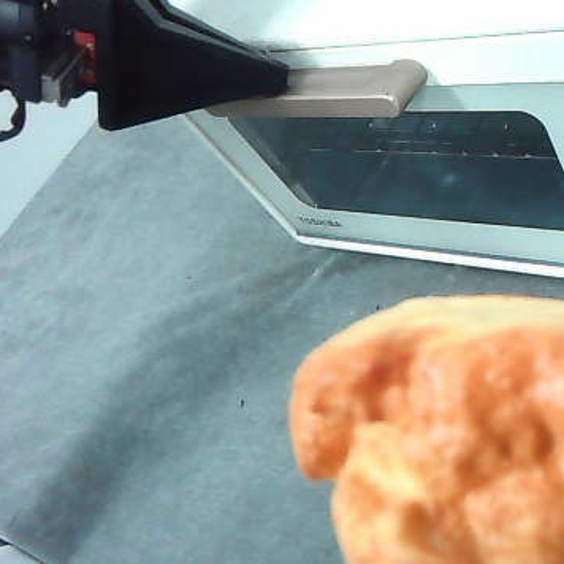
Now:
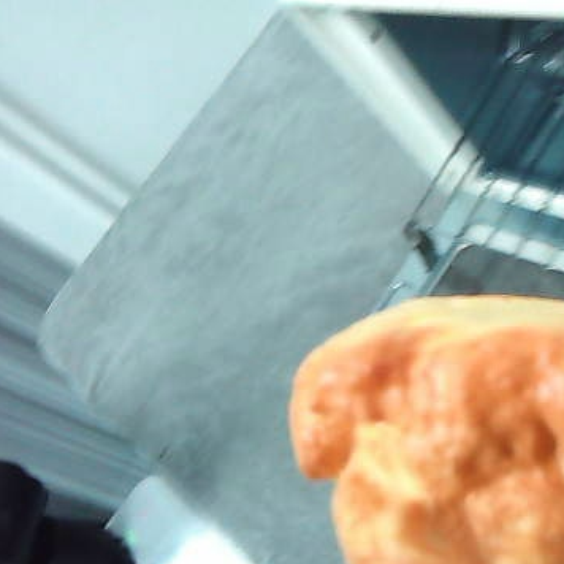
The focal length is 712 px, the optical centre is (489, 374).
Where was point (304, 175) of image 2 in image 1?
[147, 243]
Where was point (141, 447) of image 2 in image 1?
out of view
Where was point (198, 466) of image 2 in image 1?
[53, 526]
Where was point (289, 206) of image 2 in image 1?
[132, 272]
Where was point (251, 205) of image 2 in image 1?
[92, 276]
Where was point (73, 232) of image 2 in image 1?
out of view
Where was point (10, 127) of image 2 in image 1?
out of view
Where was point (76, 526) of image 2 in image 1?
out of view
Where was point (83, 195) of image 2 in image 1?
out of view
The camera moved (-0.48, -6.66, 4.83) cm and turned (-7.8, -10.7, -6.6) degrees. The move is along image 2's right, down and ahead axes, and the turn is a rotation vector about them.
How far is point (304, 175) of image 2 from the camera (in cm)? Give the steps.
Same point in image 1: (147, 243)
Lens distortion: small
Corrected for the turn = (147, 243) rotated by (7.8, 10.7, 6.6) degrees = (311, 122)
Shift in y = 122 - 175 = -53 px
Pixels from centre = 122 - 374 = -252 px
Depth = (focal length × move down - pixels from centre × move ahead) / shift = (712 × (-6.66) - (-252) × 4.83) / (-53) = (-4741.92 - (-1217.16)) / (-53) = -3524.76 / (-53) = 66.5 cm
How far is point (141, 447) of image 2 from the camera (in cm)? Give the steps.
Same point in image 1: out of view, so can't triangulate
Depth by eye ≈ 59.0 cm
